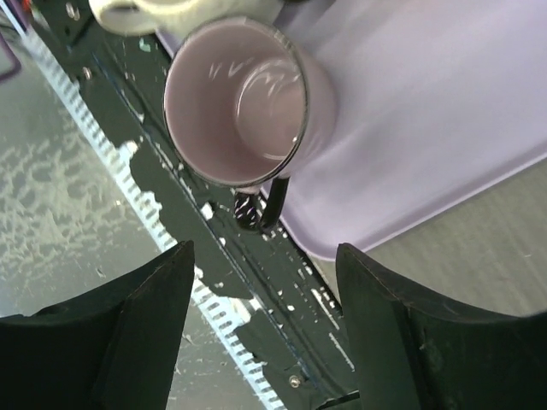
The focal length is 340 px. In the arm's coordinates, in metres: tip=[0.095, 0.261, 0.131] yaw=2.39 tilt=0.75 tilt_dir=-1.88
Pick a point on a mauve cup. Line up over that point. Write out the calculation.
Mauve cup: at (235, 98)
Spot straight below the gripper: (326, 200)
Gap right in the picture: about -0.070 m
Gap up in the picture: about 0.077 m
Picture right, in the arm's axes = (cos(yaw), sin(yaw)) = (cos(2.39), sin(2.39)) = (-0.731, 0.683)
Picture up, in the arm's axes = (-sin(yaw), cos(yaw)) = (-0.683, -0.731)
Move = gap right * picture right + gap up * picture up = -0.070 * (-0.731, 0.683) + 0.077 * (-0.683, -0.731) = (-0.001, -0.104) m
New position = tip + move = (0.095, 0.261) + (-0.001, -0.104) = (0.094, 0.157) m
Length of the move = sqrt((-0.001)^2 + (-0.104)^2) = 0.104 m
Lined up before the move (within 0.02 m)? 0.104 >= 0.02, so no
